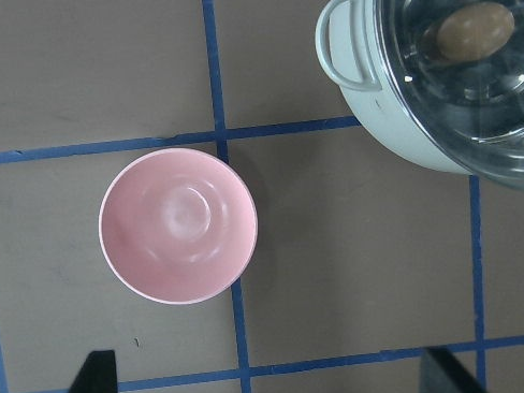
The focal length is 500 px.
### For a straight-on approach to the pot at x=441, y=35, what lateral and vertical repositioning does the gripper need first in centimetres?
16.4 right, 15.1 up

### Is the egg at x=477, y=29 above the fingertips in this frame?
yes

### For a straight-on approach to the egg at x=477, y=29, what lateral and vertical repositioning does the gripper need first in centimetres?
18.4 right, 15.2 up

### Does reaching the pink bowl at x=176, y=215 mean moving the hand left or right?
left

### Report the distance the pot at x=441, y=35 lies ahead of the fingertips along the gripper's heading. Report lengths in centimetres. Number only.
26.3

